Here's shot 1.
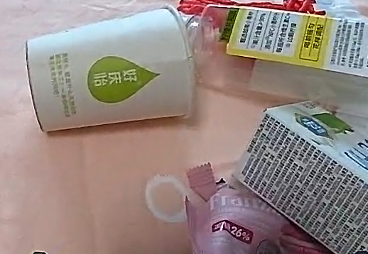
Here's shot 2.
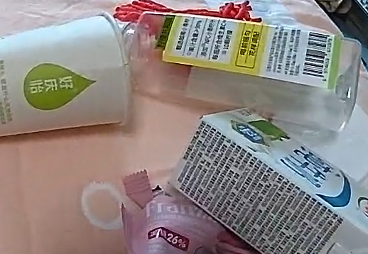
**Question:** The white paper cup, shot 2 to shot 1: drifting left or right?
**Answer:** Right.

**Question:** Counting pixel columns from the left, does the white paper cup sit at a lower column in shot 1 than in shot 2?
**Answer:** No.

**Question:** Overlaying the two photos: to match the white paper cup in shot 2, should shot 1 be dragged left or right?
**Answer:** Left.

